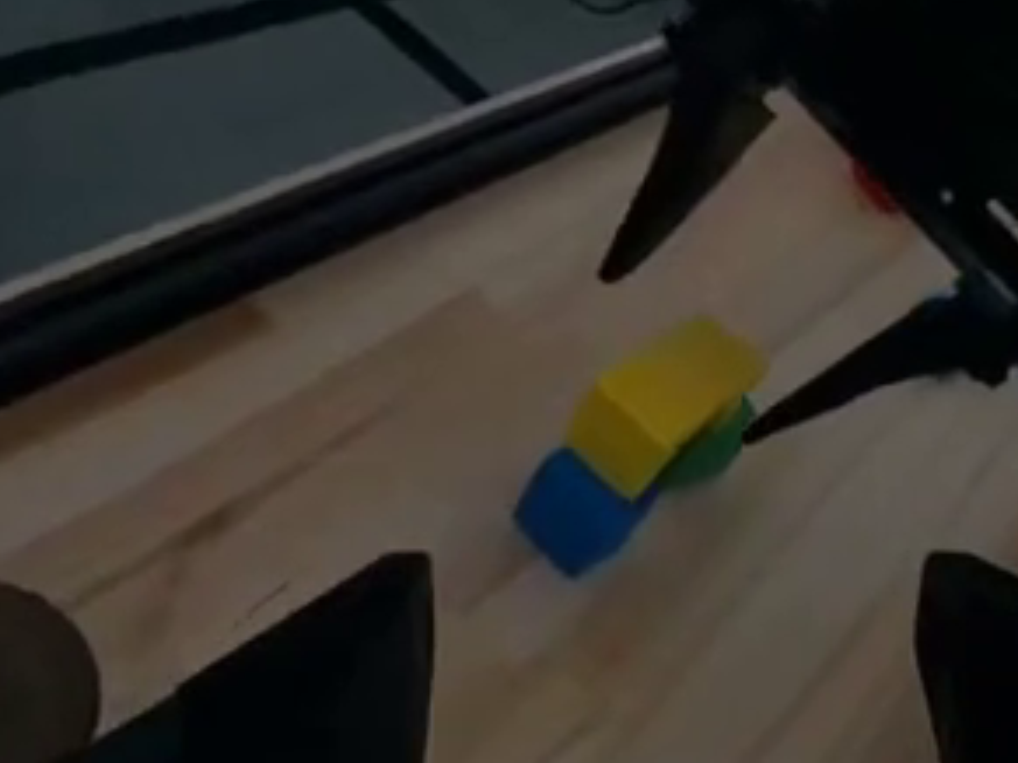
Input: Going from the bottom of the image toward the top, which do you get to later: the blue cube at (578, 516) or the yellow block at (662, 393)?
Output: The yellow block.
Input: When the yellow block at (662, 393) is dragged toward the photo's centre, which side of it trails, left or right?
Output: Right.
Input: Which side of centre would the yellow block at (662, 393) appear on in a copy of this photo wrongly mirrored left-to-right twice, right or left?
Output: Right.
